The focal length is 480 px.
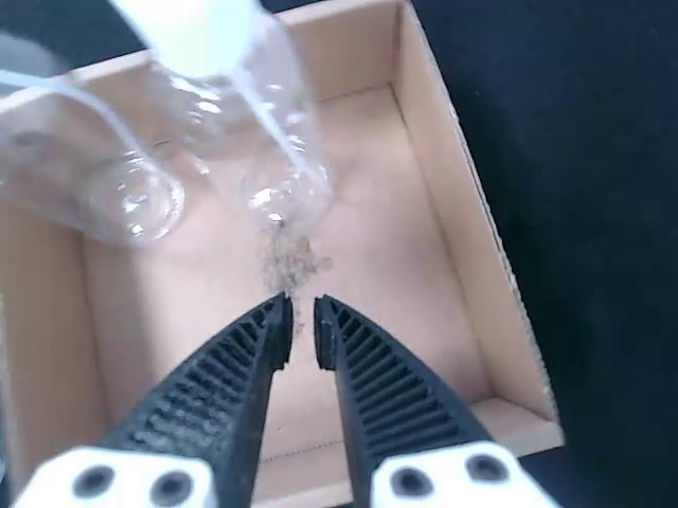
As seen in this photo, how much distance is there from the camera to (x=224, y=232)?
0.641 ft

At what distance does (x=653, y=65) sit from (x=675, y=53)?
0.012 meters

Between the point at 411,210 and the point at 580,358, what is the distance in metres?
0.083

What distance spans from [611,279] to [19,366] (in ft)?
0.682

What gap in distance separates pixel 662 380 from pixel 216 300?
170mm

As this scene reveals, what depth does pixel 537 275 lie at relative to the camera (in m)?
0.186

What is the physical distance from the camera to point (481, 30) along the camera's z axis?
20.6cm

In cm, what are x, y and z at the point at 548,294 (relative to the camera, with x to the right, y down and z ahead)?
(8.2, 1.8, 18.4)

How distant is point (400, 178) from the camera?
0.194m

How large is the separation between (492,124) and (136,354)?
0.170 metres

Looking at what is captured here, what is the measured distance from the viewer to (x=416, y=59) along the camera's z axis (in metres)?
0.163

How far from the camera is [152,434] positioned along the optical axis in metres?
0.083

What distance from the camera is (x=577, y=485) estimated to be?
17.2 cm

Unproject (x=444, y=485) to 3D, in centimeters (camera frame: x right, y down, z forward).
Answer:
(1.7, 3.6, 7.2)

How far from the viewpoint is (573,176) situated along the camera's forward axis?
192 millimetres

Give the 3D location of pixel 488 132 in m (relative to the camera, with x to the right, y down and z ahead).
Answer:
(0.064, -0.047, 0.198)

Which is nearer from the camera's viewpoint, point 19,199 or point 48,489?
point 48,489

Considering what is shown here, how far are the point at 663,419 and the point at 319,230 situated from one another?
14.5cm

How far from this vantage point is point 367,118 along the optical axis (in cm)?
19.9

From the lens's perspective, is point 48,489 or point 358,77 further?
point 358,77

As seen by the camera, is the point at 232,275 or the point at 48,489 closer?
the point at 48,489
